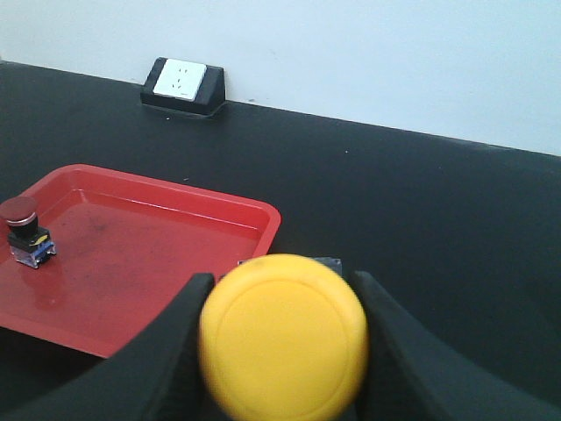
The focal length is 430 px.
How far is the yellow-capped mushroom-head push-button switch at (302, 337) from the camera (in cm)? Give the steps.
True size ≈ 3.5 cm
Edge pixels: (198, 337), (368, 337)
Size in the image = 368 − 198 = 170 px
Depth = focal length × true size ÷ size in the image = 430 × 3.5 ÷ 170 = 8.9 cm
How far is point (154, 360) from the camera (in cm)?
7.3
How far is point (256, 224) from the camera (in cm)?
56.9
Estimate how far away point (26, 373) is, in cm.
39.6
